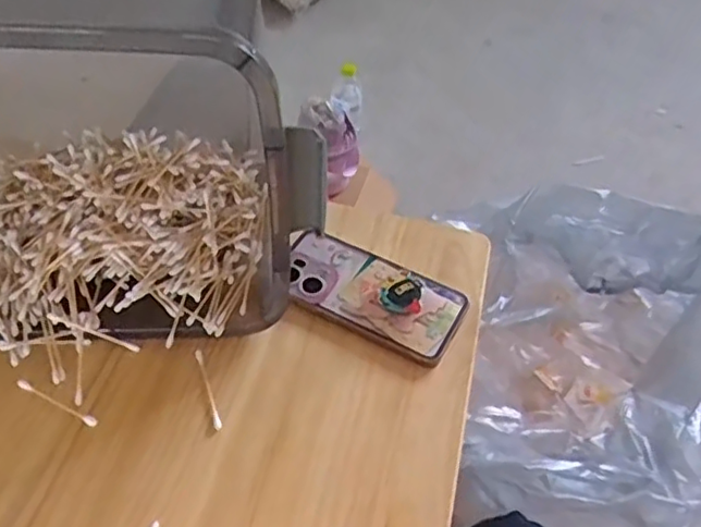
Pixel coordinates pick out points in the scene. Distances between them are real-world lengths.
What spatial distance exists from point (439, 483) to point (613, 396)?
653mm

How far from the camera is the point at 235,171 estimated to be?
0.578 meters

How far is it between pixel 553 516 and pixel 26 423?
24.68 inches

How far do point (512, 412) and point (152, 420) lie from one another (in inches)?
25.74

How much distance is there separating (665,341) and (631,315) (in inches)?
5.59

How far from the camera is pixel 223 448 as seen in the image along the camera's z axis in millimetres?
470

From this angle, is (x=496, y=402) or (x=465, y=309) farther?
(x=496, y=402)

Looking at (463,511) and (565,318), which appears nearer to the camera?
(463,511)

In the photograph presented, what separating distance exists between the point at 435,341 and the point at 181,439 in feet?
0.683

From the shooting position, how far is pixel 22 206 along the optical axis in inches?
21.83

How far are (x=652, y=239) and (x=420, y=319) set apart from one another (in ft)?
2.524

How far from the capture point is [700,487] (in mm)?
852

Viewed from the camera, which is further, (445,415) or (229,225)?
(229,225)

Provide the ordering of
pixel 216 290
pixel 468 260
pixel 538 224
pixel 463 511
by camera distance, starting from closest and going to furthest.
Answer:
pixel 216 290, pixel 468 260, pixel 463 511, pixel 538 224

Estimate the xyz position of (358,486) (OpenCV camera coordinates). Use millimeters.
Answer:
(6, 156, 461)

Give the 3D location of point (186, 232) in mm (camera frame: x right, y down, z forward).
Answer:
(-136, -26, 546)

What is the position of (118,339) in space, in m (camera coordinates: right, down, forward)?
(-0.184, 0.060, 0.521)

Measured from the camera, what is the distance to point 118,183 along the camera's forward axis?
0.544m

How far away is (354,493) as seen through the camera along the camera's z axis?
1.497ft

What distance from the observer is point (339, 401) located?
19.80 inches

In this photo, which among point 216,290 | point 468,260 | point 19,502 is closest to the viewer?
point 19,502

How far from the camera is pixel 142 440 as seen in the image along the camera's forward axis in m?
0.475

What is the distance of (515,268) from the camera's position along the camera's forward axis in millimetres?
1224
